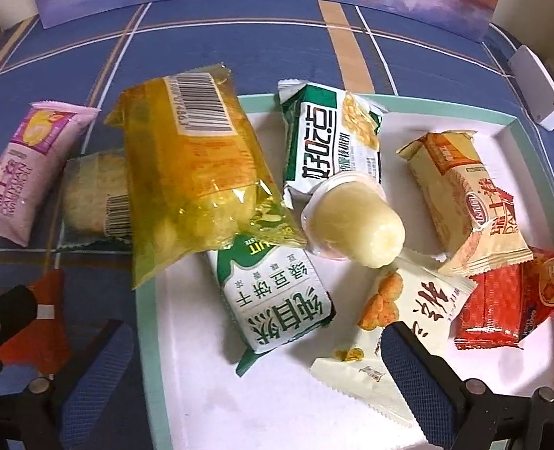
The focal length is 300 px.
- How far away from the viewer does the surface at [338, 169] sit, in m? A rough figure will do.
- around 0.15 m
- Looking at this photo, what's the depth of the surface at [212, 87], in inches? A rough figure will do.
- around 5 in
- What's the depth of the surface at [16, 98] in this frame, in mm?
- around 194 mm
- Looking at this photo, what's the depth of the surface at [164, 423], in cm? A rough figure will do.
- around 11 cm
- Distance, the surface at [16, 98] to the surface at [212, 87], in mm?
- around 249 mm
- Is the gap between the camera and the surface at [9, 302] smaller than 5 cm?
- no
